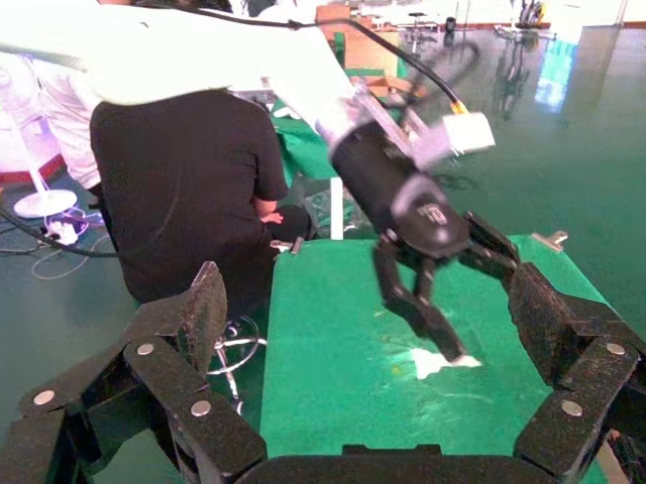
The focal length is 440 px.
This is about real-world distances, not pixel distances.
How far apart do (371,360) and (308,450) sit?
6.82 inches

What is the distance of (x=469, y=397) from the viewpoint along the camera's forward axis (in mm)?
604

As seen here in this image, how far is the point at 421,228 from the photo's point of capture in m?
0.377

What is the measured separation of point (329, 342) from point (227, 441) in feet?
2.118

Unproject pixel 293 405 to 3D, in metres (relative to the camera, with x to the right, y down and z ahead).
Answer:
(-0.041, 0.227, 0.606)

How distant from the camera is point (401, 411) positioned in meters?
0.590

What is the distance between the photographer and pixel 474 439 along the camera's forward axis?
550 millimetres

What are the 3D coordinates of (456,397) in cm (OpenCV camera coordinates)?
(18.7, 21.8, 60.5)

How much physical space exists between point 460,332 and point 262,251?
0.522 metres

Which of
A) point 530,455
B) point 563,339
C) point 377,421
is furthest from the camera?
point 377,421

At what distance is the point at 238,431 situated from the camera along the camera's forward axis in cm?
7.7

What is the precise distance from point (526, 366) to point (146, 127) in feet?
2.645

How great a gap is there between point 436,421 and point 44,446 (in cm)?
57.3

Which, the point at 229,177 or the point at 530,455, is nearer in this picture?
the point at 530,455

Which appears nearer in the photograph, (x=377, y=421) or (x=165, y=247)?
(x=377, y=421)

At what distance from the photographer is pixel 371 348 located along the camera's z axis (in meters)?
0.692

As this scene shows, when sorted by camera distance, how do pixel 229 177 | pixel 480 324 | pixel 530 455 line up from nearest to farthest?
pixel 530 455, pixel 480 324, pixel 229 177

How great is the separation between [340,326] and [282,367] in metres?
0.125

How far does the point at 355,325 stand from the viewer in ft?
2.421

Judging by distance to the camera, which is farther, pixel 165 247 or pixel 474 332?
pixel 165 247

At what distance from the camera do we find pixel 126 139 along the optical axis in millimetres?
887

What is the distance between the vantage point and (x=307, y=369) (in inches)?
25.97

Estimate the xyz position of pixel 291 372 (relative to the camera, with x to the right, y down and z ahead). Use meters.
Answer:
(-0.047, 0.195, 0.656)
